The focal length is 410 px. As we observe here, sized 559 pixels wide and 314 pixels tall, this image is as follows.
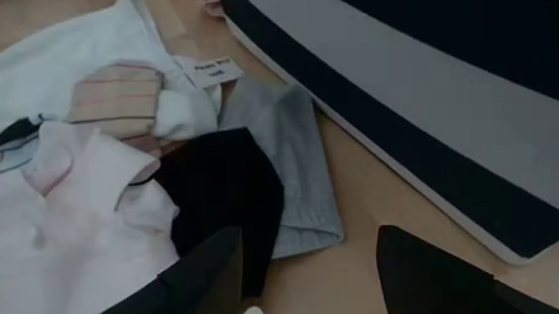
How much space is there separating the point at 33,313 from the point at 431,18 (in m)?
0.259

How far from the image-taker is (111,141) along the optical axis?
0.298 meters

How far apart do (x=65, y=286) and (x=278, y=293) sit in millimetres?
131

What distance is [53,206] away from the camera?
262 millimetres

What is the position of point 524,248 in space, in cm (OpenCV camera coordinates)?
(14.3, 5.4, 24.1)

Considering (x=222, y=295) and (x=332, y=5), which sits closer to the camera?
(x=222, y=295)

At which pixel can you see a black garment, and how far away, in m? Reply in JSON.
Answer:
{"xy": [229, 190], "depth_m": 0.276}

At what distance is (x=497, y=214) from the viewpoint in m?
0.237

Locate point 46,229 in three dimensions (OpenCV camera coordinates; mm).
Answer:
(-145, 45, 250)

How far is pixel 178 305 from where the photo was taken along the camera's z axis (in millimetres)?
63

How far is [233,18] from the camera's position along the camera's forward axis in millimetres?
388

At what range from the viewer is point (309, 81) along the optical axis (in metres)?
0.335

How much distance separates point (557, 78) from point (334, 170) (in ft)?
0.630

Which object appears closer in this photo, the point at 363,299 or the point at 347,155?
the point at 363,299

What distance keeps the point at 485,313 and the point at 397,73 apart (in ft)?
0.595

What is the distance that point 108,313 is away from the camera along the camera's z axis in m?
0.060

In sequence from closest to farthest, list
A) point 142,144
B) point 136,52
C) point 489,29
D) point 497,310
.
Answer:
point 497,310 → point 489,29 → point 142,144 → point 136,52

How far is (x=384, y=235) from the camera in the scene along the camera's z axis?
0.331 ft
